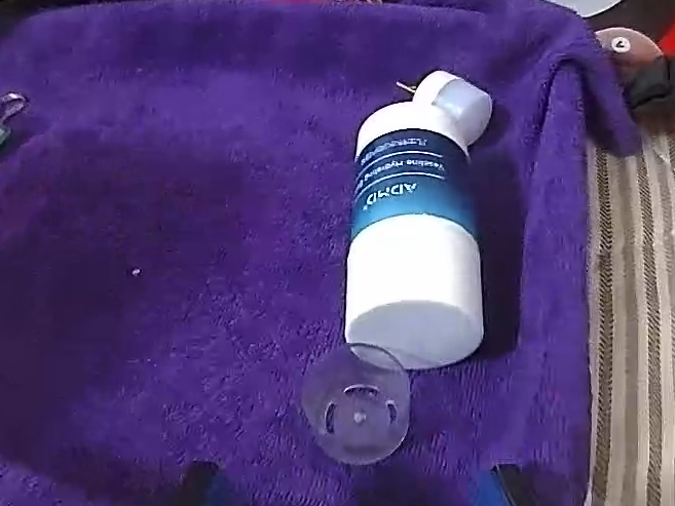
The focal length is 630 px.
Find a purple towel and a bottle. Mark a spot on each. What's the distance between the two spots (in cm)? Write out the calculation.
Purple towel: at (115, 308), depth ≈ 19.7 cm
Bottle: at (412, 253), depth ≈ 15.7 cm
Difference across the image ≈ 9.3 cm
Depth difference = 19.7 - 15.7 = 4.0 cm
Straight-line distance = sqrt(difference across the image^2 + depth difference^2) = sqrt(9.3^2 + 4.0^2) = 10.1 cm
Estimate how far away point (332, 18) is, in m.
0.23
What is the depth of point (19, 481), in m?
0.13
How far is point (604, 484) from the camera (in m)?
0.16
